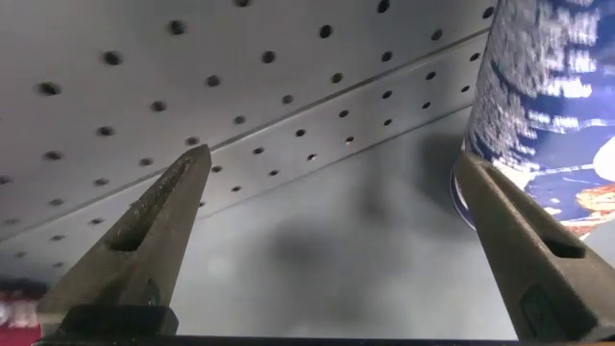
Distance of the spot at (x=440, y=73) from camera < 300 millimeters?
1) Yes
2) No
1
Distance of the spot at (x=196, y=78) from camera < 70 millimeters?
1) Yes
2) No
2
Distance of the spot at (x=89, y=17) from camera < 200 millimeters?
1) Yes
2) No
1
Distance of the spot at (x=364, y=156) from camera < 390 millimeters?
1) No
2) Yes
2
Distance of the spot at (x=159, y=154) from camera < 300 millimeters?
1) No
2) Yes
2
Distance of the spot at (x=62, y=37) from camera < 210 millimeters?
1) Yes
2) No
1
